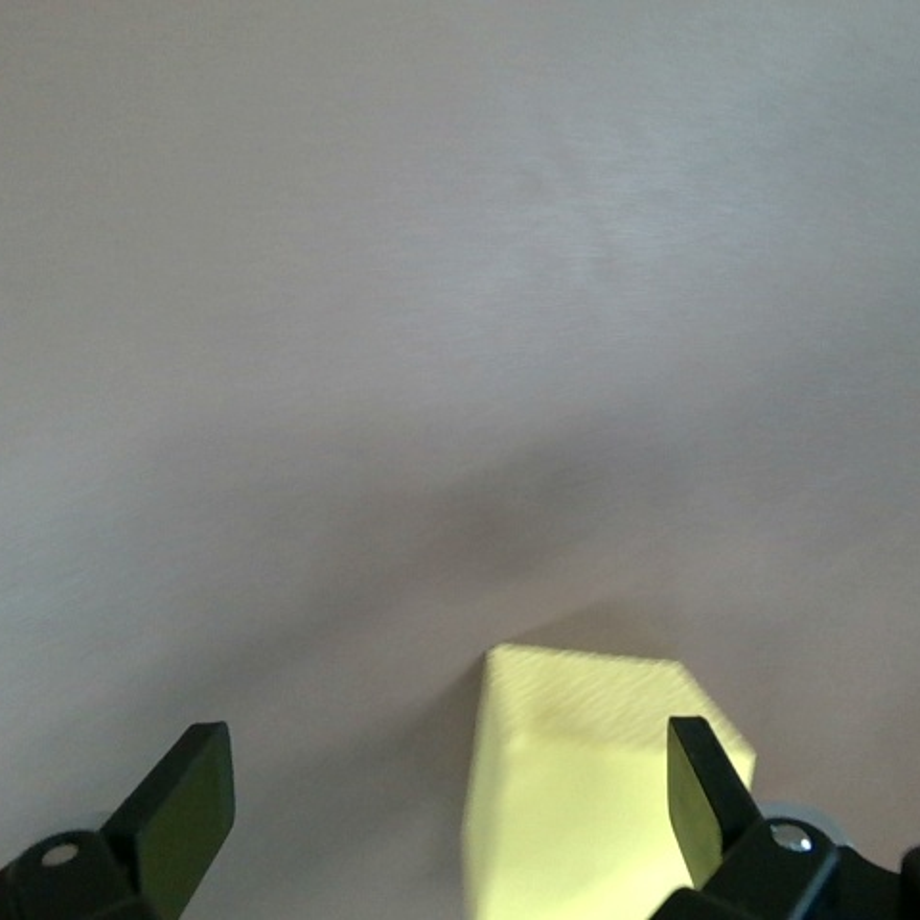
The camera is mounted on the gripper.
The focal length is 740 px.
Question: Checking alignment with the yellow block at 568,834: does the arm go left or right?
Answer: right

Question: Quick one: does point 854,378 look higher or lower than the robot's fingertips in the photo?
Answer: higher

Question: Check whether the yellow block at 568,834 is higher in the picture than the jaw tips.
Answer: no

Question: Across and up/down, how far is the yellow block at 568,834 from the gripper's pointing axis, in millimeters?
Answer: 28 mm right / 31 mm down

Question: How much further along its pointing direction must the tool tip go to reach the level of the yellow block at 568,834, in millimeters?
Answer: 10 mm

